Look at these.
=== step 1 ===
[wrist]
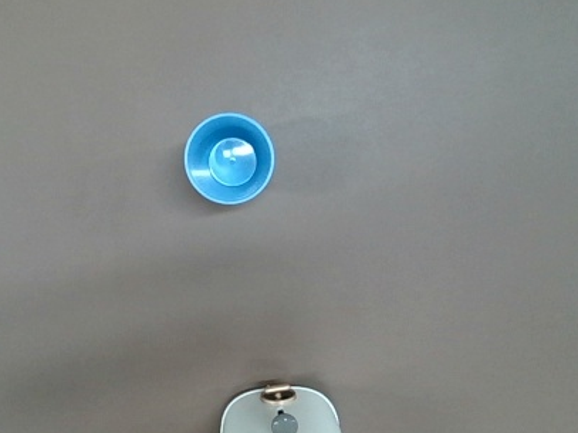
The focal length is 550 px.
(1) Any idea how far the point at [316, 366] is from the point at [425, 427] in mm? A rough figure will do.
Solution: 151 mm
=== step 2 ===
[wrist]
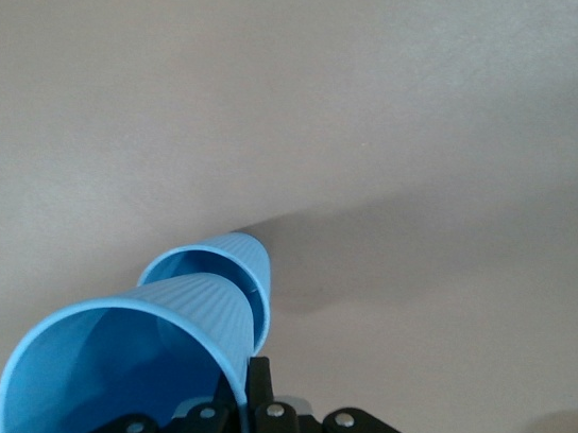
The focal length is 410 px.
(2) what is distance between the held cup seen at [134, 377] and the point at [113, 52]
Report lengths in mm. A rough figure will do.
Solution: 253 mm
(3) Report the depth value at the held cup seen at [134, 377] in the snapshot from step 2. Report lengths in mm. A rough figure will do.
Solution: 189 mm
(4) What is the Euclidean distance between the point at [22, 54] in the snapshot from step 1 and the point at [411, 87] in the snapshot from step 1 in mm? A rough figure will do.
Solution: 426 mm
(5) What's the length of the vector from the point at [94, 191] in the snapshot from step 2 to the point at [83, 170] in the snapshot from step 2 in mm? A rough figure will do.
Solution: 20 mm
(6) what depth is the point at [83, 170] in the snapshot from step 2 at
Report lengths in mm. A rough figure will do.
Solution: 341 mm
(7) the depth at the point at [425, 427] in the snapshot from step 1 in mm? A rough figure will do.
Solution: 652 mm
